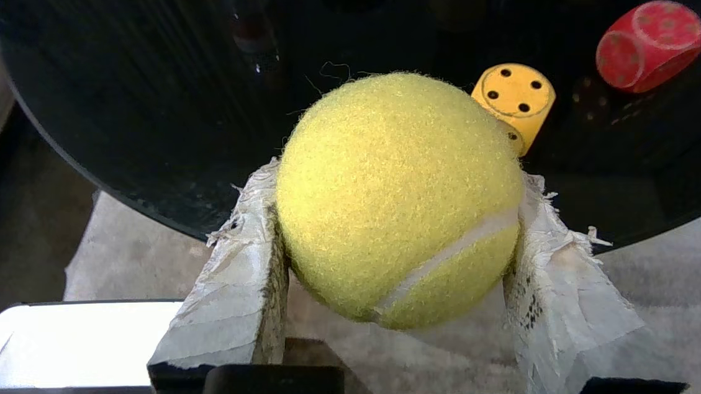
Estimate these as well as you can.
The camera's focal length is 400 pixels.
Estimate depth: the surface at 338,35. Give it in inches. 14.5 inches.
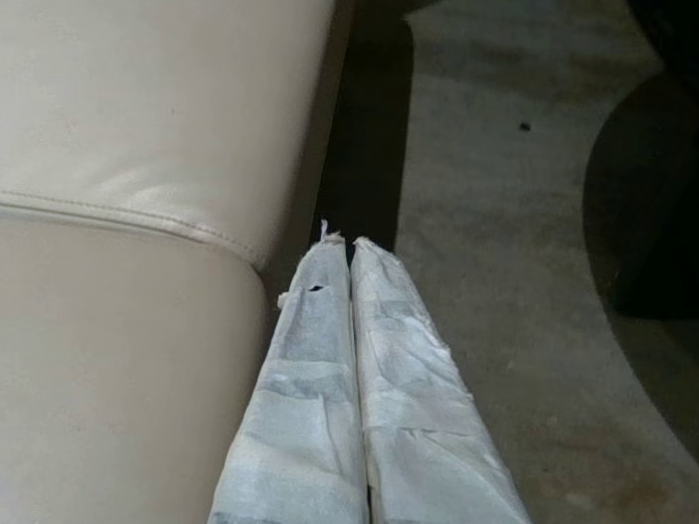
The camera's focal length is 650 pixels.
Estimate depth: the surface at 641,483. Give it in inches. 30.0 inches.
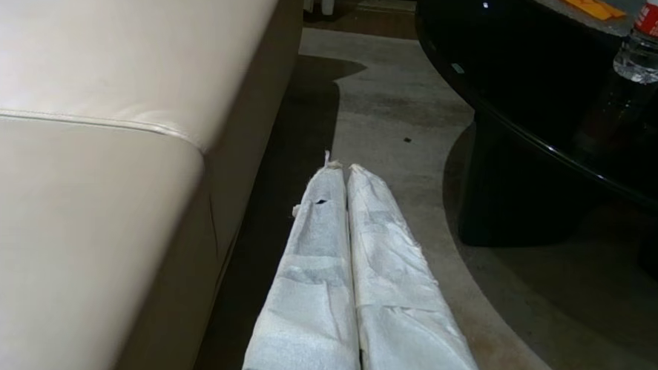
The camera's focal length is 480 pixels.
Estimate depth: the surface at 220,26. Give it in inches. 27.9 inches.
